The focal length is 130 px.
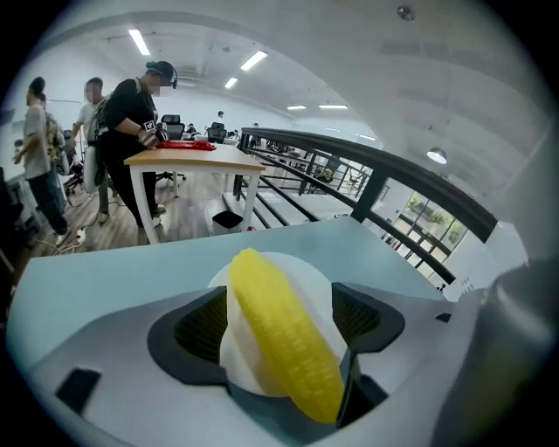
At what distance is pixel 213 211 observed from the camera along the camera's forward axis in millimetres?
1575

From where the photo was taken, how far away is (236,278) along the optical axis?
11.8 cm

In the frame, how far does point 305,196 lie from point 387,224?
2.375m

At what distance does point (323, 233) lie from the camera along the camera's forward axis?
28.8cm

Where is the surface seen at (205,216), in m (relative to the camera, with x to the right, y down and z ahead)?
(-0.910, -0.075, 1.465)

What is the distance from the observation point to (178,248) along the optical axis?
0.156 metres

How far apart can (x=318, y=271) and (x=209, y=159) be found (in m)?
0.807

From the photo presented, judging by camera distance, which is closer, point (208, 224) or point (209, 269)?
point (209, 269)

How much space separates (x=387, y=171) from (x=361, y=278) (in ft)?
1.317

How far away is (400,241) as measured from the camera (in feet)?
1.220

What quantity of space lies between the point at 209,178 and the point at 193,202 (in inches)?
40.01

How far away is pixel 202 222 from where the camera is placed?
1363 millimetres

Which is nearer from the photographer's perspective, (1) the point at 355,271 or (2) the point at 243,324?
(2) the point at 243,324

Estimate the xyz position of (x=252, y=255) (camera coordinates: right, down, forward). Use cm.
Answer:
(-2.9, 3.3, 12.9)

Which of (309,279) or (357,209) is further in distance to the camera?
(357,209)

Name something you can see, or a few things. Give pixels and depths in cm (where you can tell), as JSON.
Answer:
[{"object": "yellow corn cob", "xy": [279, 340]}, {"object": "small white plate", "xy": [307, 274], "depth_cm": 17.3}]

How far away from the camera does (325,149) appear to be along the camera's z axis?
562 mm

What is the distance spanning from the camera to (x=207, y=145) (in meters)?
0.931
